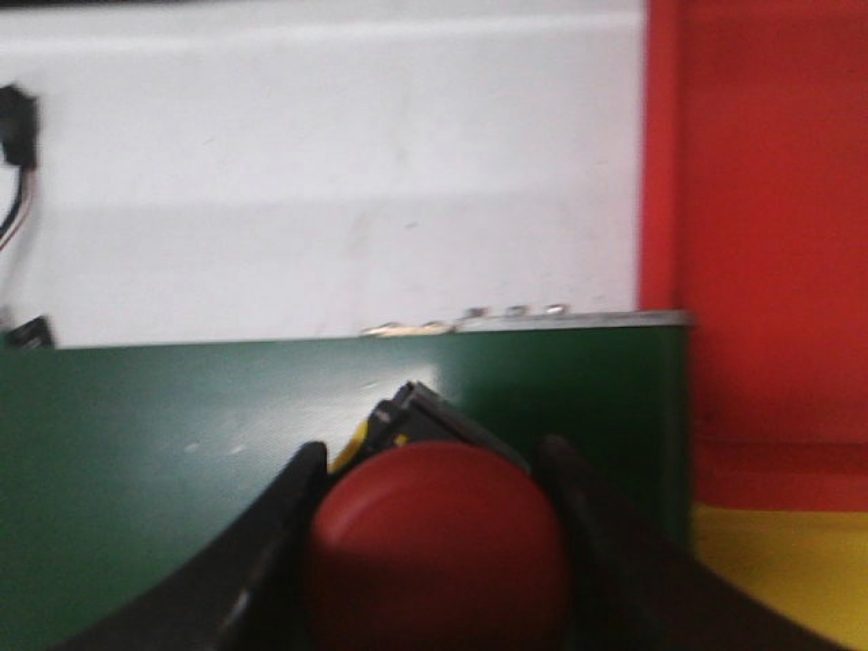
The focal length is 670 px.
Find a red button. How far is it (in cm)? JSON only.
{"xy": [434, 549], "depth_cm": 8.3}
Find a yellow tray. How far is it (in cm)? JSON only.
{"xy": [780, 562], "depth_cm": 26.7}
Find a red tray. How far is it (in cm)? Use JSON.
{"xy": [773, 219], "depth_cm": 29.3}
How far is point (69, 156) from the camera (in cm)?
32.8
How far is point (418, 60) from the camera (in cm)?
32.1
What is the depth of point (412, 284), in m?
0.303
